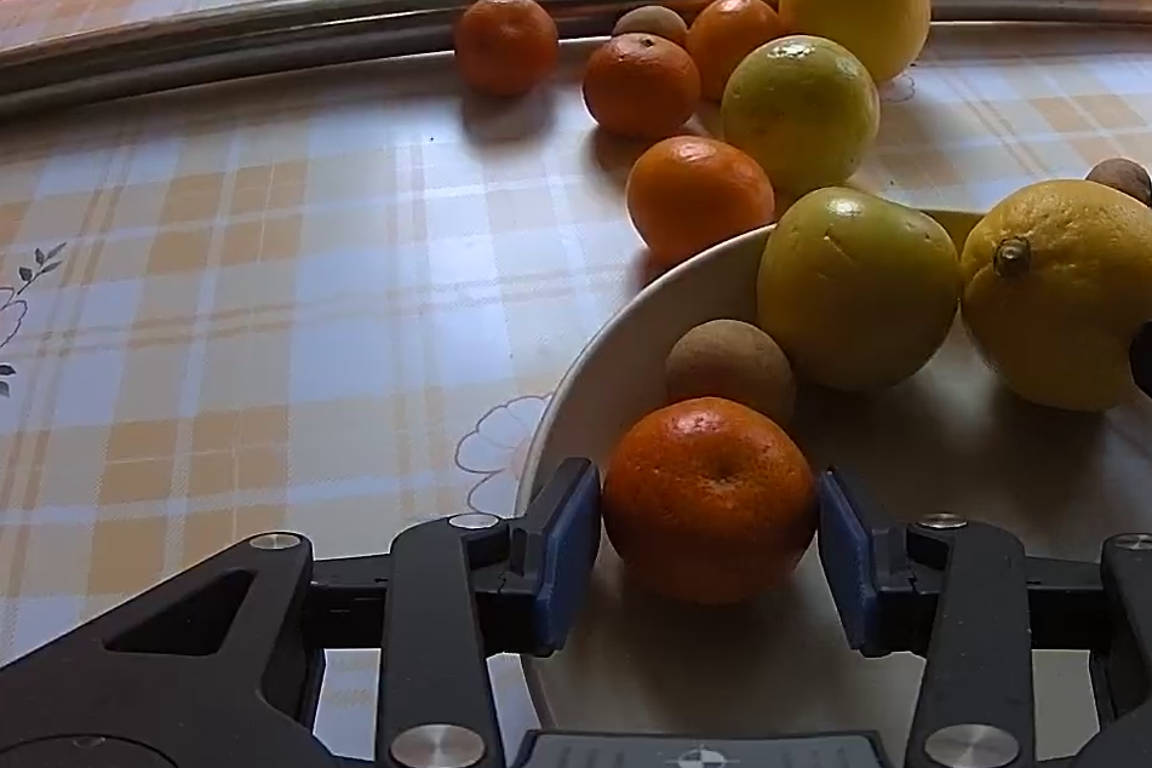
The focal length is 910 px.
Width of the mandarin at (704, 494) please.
Approximately 33 mm
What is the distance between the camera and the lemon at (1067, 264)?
Approximately 173 mm
